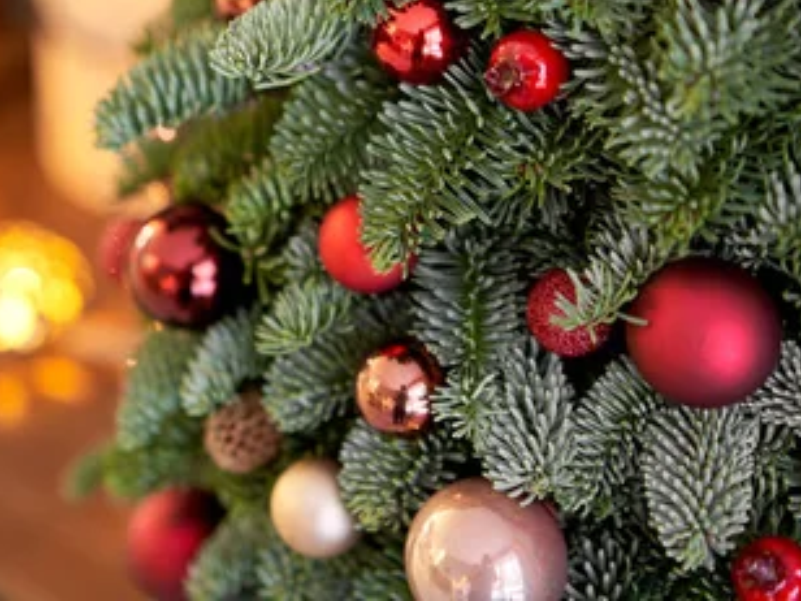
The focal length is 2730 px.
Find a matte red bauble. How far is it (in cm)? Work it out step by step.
Position in the image: (703, 334)
Opposite edges: (633, 303), (776, 362)
Span in pixels = sqrt((776 - 633)^2 + (362 - 303)^2) = 155 px
Actual span: about 4.0 cm
Distance = focal length * actual span / span in pixels = 2730 * 4.0 / 155 = 70.5 cm
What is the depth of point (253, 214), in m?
0.78
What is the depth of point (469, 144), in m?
0.73
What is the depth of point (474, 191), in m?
0.74
